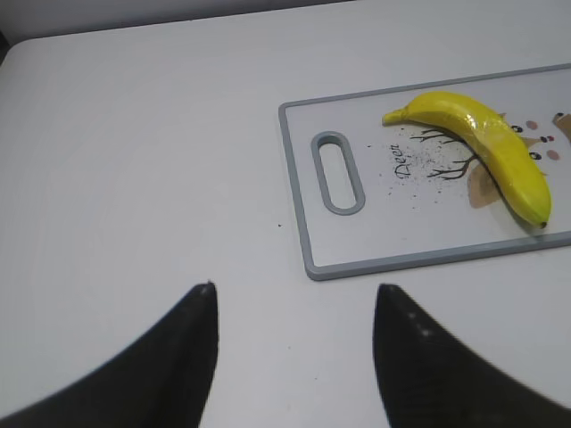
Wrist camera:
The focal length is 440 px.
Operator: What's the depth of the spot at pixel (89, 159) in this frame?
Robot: 47.9 cm
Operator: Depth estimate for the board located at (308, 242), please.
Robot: 39.3 cm
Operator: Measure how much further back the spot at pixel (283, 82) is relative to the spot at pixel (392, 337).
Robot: 43.5 cm
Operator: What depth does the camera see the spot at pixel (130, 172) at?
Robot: 46.3 cm
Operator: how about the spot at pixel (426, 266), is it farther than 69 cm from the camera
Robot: nope
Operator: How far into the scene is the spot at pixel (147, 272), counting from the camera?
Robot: 39.0 cm
